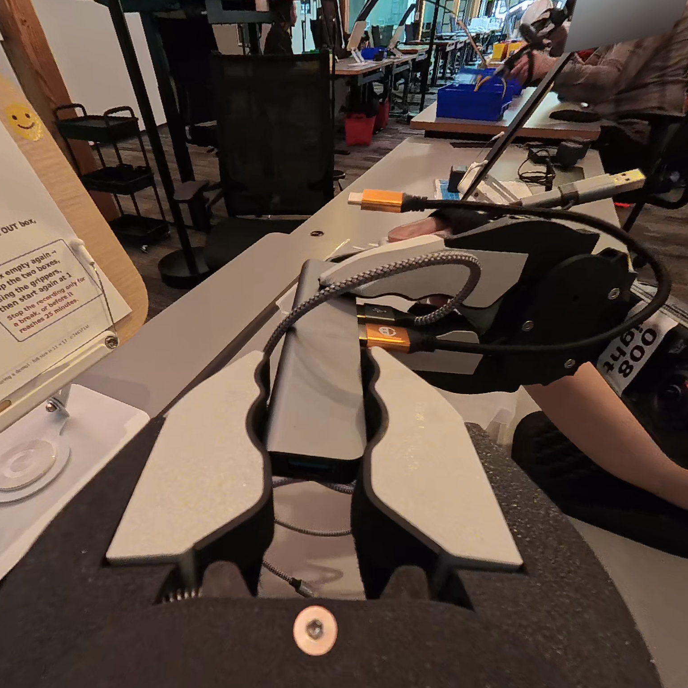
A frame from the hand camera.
Question: between the surface at <16, 31> and the surface at <342, 78> which is further from camera
Answer: surface at <342, 78>

Question: between the surface at <632, 450> and the surface at <21, 14> which is further from camera
Answer: surface at <21, 14>

Question: between the surface at <644, 370> and the surface at <374, 431> which is further from camera
Answer: surface at <644, 370>

Question: distance camera the surface at <282, 437>
(in centimetres)
Answer: 9.3

Question: How long would a straight line from the surface at <21, 14> to the surface at <632, 450> be in centimetres?
Answer: 321.3

Question: How distant is the surface at <342, 78> from the surface at <374, 431> in centimetres?
Answer: 486.7

